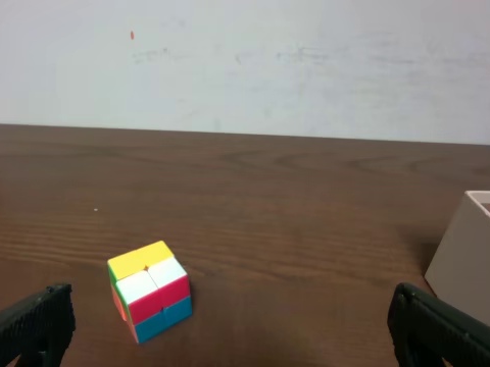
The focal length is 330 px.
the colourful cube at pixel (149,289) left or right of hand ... left
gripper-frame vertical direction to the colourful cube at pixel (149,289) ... down
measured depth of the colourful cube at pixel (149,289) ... 24.2cm
